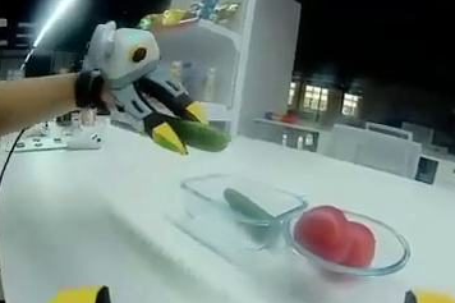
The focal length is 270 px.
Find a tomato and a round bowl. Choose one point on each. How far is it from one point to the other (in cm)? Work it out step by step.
Tomato: at (322, 233), depth ≈ 27.1 cm
Round bowl: at (393, 252), depth ≈ 30.3 cm
Difference in the image plane ≈ 11.5 cm
Depth difference = 30.3 - 27.1 = 3.2 cm
Distance = √(difference in the image plane² + depth difference²) = √(11.5² + 3.2²) = 11.9 cm
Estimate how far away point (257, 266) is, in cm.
33.8
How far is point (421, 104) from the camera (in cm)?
322.7
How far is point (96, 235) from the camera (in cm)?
33.3
